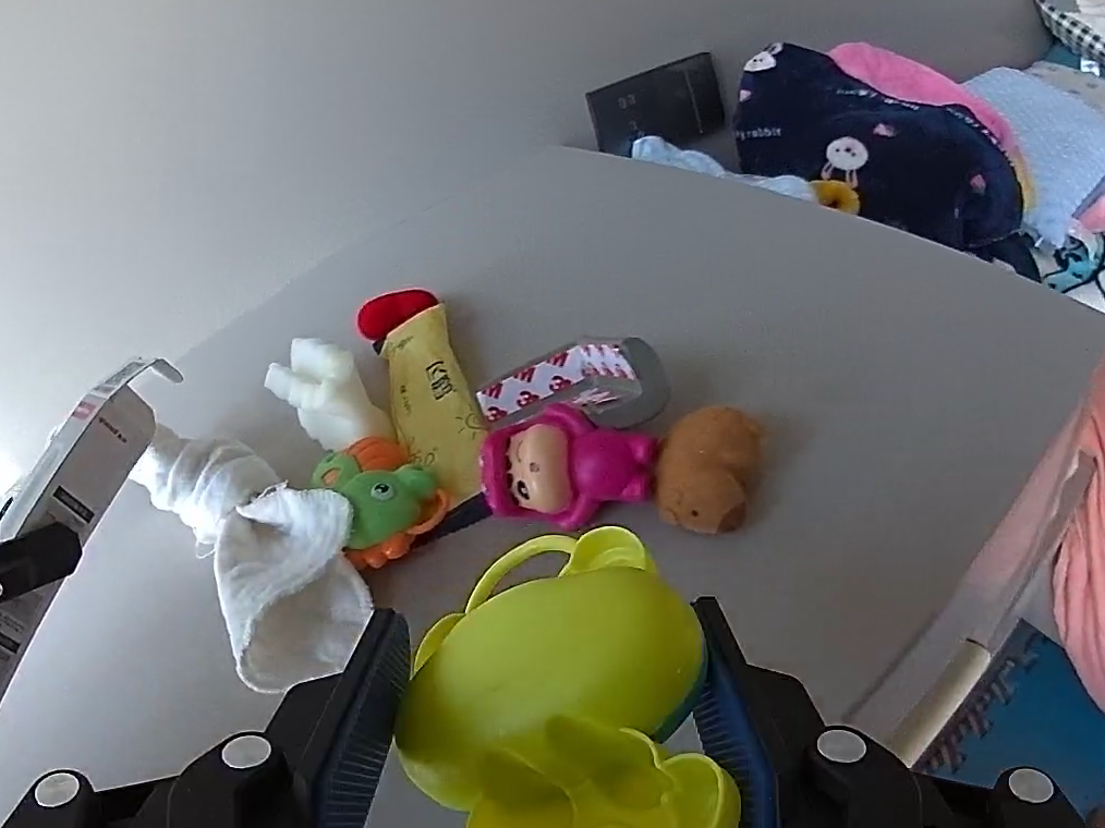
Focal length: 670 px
straight-line distance the bench at pixel (871, 397) to the brown plush at pixel (707, 470) (millimeters): 93
straight-line distance the knotted white cloth at pixel (278, 547) to the pink doll at pixel (547, 474) (millimeters): 115
straight-line distance the yellow-green toy cup at pixel (561, 733) to the red-patterned pack at pixel (570, 374) (millimeters): 209
breadth of the brown plush at pixel (707, 470) (millimeters): 35
closest to lens, the brown plush at pixel (707, 470) or the red cap at pixel (397, 312): brown plush
